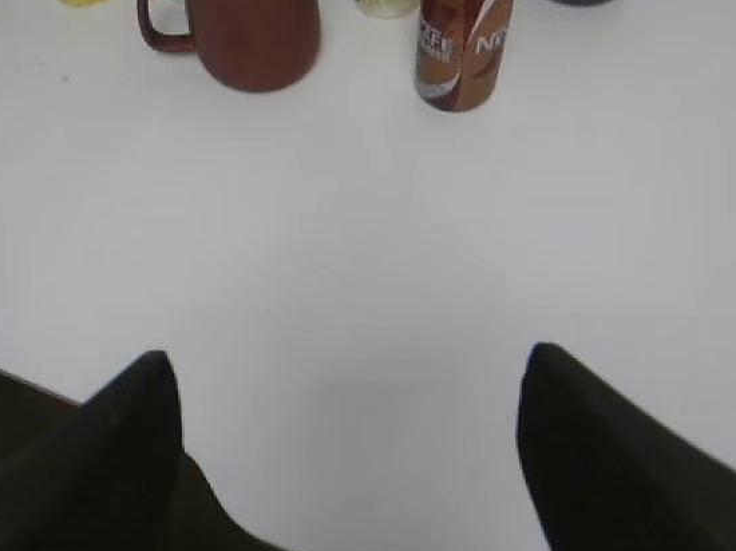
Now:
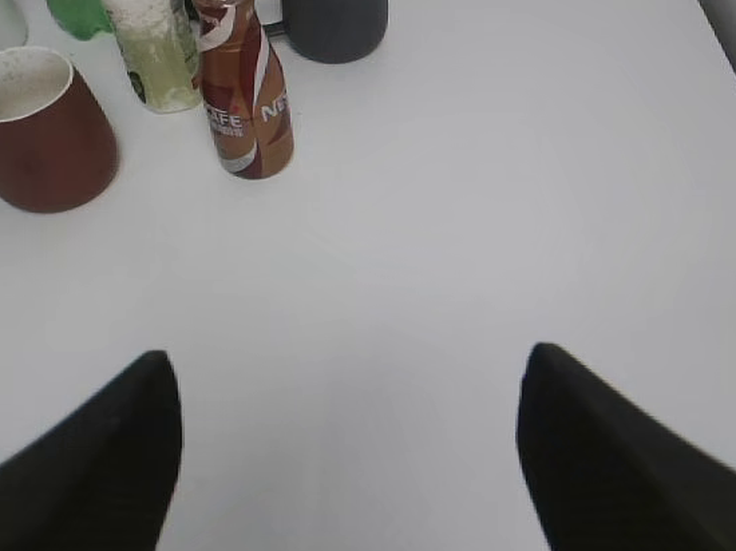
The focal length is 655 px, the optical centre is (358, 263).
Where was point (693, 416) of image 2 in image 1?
out of view
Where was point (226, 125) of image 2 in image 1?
[436, 47]
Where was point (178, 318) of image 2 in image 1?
[333, 231]
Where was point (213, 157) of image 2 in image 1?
[409, 75]
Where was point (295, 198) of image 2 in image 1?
[480, 141]
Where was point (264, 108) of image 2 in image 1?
[480, 39]
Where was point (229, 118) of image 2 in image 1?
[441, 41]
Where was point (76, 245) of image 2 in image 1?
[258, 129]
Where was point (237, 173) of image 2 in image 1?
[429, 99]
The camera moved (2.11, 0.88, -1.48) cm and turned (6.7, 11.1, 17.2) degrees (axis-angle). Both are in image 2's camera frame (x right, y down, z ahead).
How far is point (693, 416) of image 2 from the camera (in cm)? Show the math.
In image 1: out of view, so can't triangulate
Estimated depth ≈ 35.3 cm
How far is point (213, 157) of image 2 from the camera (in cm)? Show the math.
In image 1: (409, 75)
Lens distortion: small
Without the rotation = (409, 75) rotated by (-6.7, -11.1, -17.2) degrees = (238, 165)
Shift in x = 238 − 213 = 25 px
Pixels from centre = 238 − 358 = -120 px
Depth = (focal length × move right − pixels from centre × move ahead) / shift = (655 × 2.11 − (-120) × (-1.48)) / 25 = (1382.05 − 177.6) / 25 = 1204.45 / 25 = 48.2 cm
